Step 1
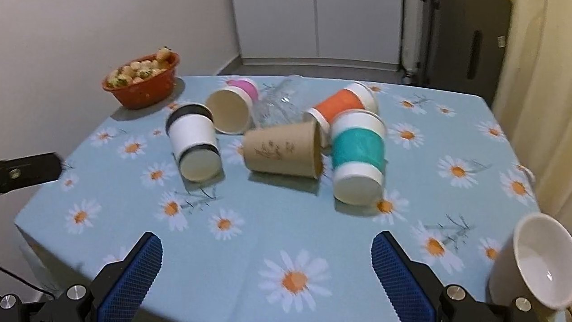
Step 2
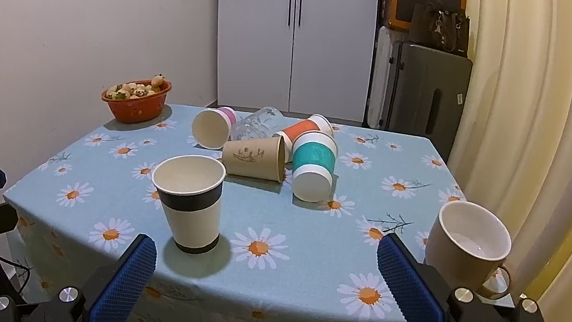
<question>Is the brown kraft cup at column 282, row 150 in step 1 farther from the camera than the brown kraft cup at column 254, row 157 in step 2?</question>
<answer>Nope</answer>
